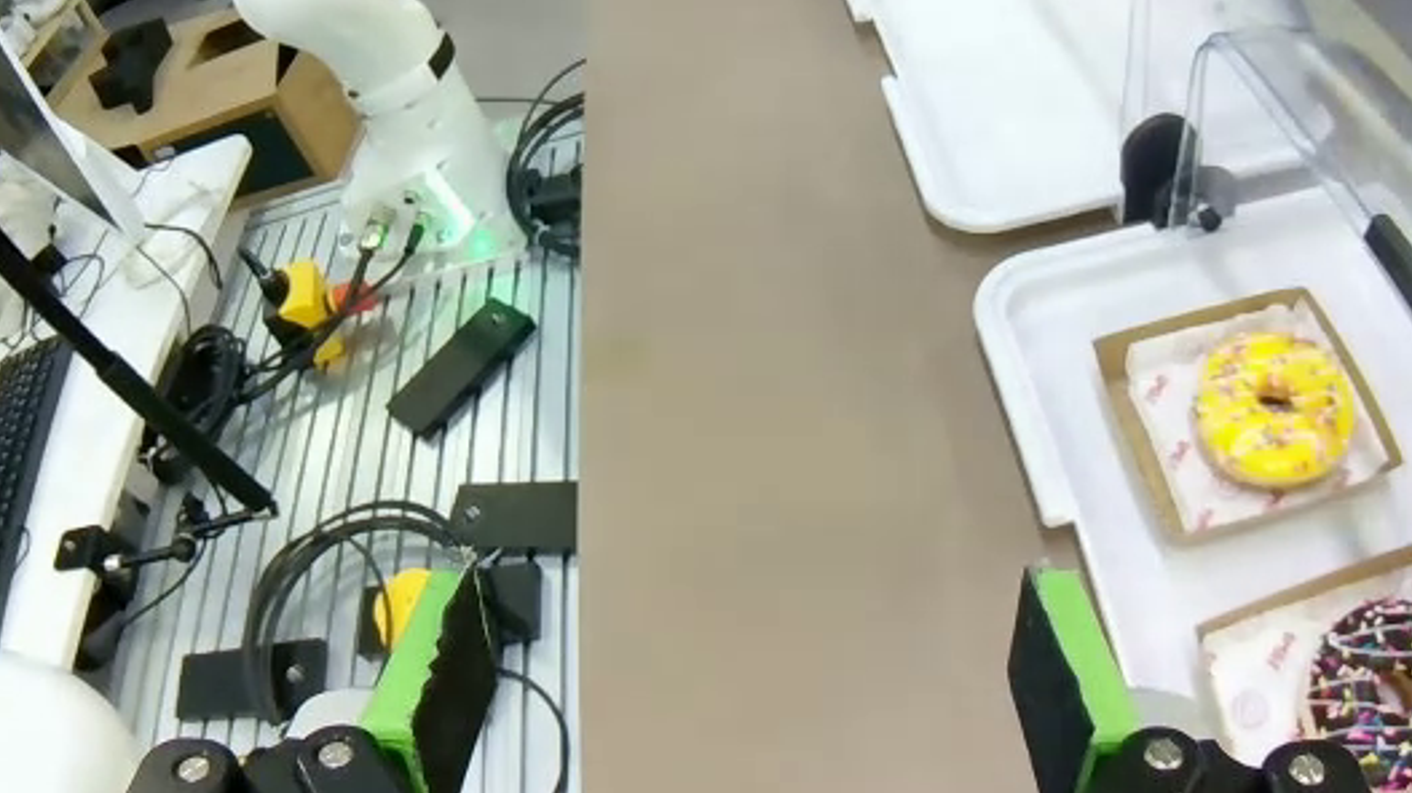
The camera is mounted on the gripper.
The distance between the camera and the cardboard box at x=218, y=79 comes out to 2492mm.
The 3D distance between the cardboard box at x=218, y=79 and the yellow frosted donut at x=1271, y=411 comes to 2733mm.
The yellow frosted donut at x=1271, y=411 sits 445mm from the camera.
